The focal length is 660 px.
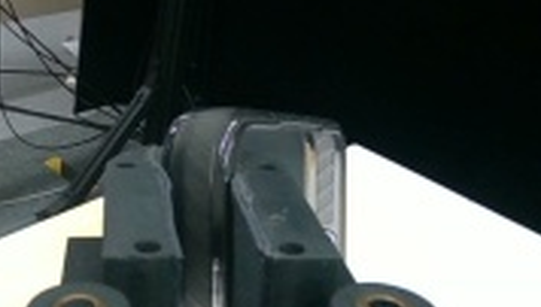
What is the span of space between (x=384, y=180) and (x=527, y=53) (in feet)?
1.854

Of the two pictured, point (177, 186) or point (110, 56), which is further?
point (110, 56)

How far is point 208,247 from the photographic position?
0.104 m

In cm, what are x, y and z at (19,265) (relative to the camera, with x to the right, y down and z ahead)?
(-19.3, 8.7, 48.4)

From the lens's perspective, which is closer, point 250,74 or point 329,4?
point 329,4

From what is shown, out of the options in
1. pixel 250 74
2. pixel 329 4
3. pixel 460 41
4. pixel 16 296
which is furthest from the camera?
pixel 250 74

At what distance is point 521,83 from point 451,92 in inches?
4.46

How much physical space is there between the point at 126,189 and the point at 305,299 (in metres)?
0.033

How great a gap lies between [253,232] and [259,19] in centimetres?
136.6

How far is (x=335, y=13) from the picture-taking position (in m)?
1.303

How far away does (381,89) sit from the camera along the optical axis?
1289 millimetres

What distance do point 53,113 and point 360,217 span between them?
1565 millimetres

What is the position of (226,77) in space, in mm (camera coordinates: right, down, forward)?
(-106, -175, 1535)

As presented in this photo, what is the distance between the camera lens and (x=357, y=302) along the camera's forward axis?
0.076 meters

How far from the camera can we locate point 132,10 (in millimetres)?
1516

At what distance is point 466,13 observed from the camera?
3.790 feet

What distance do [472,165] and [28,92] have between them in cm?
141.0

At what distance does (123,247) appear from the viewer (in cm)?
8.1

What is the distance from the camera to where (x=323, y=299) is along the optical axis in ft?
0.267

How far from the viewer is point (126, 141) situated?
1.582 m

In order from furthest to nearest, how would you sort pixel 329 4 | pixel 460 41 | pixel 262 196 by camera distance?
pixel 329 4 → pixel 460 41 → pixel 262 196

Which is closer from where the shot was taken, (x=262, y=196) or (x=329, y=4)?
(x=262, y=196)

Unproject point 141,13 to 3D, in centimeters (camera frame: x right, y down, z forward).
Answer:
(-30.4, -32.8, 152.5)
